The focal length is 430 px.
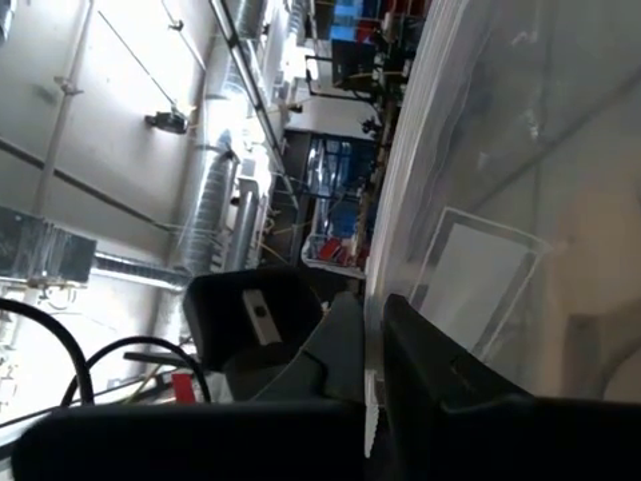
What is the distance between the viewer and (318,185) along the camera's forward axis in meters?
5.21

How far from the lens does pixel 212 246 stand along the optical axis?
456.5 centimetres

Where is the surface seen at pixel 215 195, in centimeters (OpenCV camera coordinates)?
(-108.3, -46.2, 448.7)

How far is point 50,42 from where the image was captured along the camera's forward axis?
2640mm

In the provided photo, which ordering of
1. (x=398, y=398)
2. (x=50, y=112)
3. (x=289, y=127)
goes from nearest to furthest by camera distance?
(x=398, y=398)
(x=50, y=112)
(x=289, y=127)

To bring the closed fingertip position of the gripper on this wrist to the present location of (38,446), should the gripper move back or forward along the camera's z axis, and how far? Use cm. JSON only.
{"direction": "back", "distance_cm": 7.4}

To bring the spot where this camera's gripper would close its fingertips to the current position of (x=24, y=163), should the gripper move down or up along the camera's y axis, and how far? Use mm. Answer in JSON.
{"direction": "up", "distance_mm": 480}

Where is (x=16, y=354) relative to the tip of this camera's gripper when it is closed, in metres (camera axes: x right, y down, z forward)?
(-1.820, 0.661, 2.453)

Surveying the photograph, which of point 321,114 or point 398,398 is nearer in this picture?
point 398,398

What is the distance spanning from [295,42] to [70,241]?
11.531 ft

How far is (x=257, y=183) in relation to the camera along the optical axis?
4.92m

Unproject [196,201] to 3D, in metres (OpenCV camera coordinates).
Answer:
(-1.235, -0.393, 4.340)

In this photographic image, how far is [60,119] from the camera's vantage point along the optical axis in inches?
109.41

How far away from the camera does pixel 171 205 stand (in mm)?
4324

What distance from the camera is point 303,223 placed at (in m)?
5.28

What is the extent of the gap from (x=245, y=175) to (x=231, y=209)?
1.334ft

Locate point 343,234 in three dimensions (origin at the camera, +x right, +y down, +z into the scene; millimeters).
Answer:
(272, -70, 5078)

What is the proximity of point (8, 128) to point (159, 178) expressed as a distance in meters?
1.61

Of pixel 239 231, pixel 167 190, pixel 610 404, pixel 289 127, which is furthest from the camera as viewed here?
pixel 289 127

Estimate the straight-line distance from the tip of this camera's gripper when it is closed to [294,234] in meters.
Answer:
5.20

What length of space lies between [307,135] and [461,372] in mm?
5320

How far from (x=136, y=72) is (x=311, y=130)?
7.037 feet

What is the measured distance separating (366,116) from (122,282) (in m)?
3.10

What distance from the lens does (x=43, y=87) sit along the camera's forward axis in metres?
2.64

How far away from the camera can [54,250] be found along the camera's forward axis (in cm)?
242.0

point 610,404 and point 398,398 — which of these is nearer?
point 610,404

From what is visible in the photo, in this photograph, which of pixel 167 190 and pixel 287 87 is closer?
pixel 167 190
